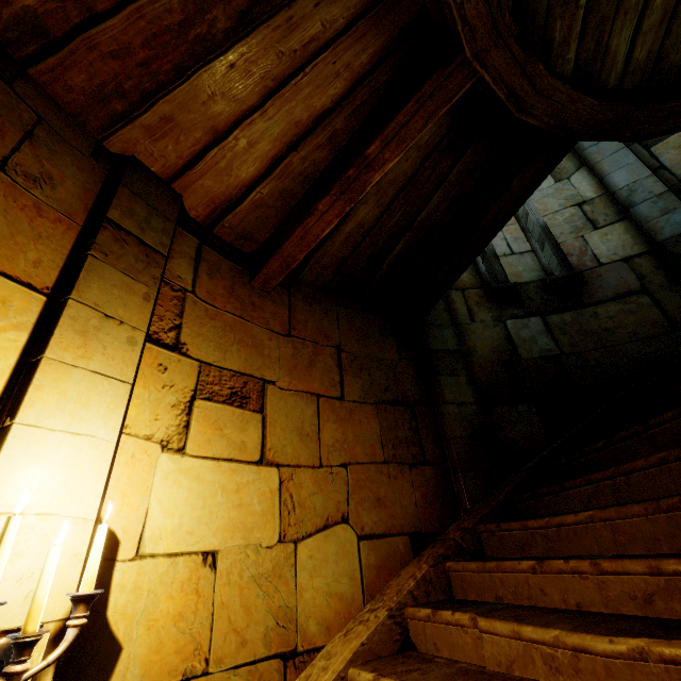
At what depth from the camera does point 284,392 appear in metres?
3.21

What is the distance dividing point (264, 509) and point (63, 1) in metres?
3.48

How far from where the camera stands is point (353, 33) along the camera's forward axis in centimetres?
222

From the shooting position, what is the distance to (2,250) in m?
1.84

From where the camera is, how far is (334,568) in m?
2.67

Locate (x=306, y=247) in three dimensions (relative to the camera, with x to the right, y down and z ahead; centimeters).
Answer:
(-31, -87, 317)

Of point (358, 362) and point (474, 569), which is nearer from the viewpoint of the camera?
point (474, 569)

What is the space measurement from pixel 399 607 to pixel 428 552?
1.87ft

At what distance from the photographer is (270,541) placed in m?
2.50

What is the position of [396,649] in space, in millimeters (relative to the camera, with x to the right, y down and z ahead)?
(363, 2011, 2215)

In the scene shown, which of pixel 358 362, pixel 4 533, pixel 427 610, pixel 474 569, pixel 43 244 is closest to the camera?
pixel 4 533

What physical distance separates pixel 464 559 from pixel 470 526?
267mm

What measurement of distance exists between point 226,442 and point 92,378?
1032mm

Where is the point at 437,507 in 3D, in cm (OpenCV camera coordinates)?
(96, 164, 334)

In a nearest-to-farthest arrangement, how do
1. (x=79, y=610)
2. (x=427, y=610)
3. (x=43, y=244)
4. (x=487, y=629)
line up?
(x=79, y=610) < (x=487, y=629) < (x=43, y=244) < (x=427, y=610)

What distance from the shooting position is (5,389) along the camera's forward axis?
5.45ft

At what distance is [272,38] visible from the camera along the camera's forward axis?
2213mm

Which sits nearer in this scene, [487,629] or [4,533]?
[4,533]

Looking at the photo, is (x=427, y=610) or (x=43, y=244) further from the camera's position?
(x=427, y=610)

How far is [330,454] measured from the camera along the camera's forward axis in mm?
3158

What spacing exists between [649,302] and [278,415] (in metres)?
4.90

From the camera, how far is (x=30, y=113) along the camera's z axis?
220 cm

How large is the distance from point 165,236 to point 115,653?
2.61 meters
